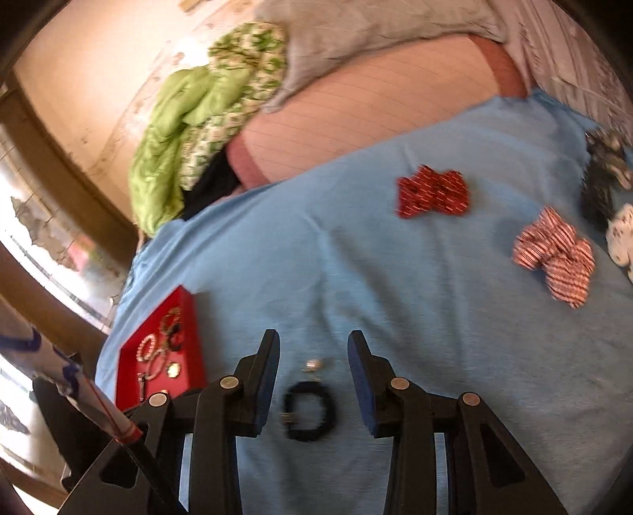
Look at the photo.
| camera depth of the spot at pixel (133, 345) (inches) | 16.0 |
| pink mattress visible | Yes. |
